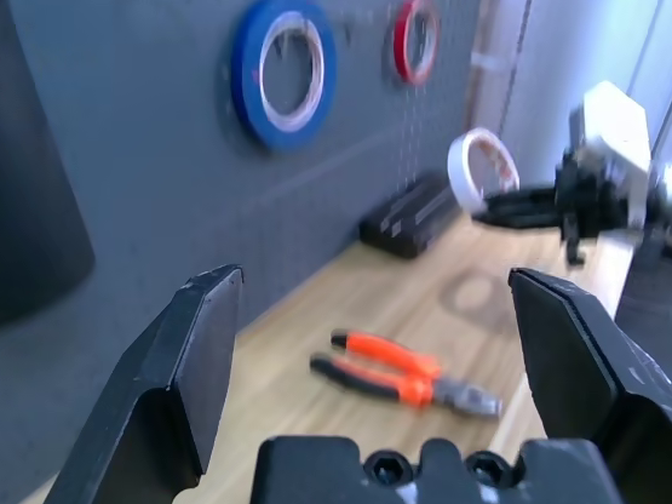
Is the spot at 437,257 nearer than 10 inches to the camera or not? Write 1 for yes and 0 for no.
0
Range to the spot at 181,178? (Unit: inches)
12.9 inches
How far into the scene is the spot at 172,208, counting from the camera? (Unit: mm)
330 millimeters
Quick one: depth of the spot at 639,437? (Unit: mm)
76 millimeters
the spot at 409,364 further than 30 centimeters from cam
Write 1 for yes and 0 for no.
1
